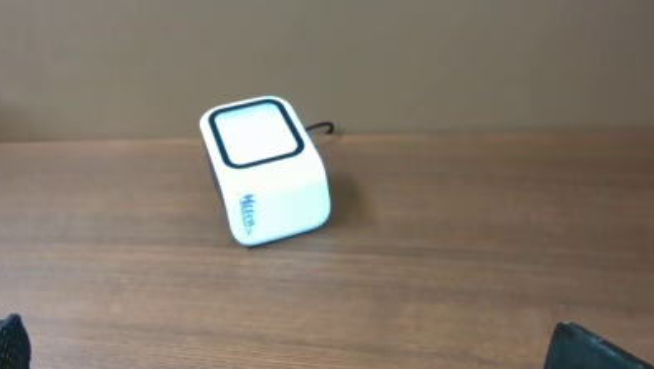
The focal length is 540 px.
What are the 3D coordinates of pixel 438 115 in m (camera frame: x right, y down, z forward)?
(0.125, -0.079, 0.613)

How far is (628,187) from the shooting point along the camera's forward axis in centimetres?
48.3

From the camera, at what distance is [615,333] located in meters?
0.342

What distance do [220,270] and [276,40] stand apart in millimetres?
285

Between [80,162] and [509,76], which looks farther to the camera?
[80,162]

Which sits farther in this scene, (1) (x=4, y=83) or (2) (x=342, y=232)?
(1) (x=4, y=83)

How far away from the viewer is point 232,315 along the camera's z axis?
15.00 inches

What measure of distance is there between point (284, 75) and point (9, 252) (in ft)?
1.106

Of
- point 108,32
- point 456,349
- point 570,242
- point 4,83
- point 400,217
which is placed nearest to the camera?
point 456,349

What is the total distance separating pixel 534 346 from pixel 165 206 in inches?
13.71

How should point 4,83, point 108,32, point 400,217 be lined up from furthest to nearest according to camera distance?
1. point 4,83
2. point 108,32
3. point 400,217

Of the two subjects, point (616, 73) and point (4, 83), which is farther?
point (4, 83)

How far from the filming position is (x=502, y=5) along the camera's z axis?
542mm

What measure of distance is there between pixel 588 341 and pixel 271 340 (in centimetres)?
29.1

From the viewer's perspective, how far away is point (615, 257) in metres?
0.405

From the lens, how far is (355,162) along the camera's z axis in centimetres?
56.8

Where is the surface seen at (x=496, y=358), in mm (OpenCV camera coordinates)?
(99, 102, 332)

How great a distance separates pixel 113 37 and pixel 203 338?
416 millimetres

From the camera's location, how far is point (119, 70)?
2.097ft

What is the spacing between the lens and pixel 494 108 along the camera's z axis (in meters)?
0.599

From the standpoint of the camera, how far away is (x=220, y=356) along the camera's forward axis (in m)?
0.347

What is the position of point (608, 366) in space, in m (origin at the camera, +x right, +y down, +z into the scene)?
(0.041, 0.026, 0.082)

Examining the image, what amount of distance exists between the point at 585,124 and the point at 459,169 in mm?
166
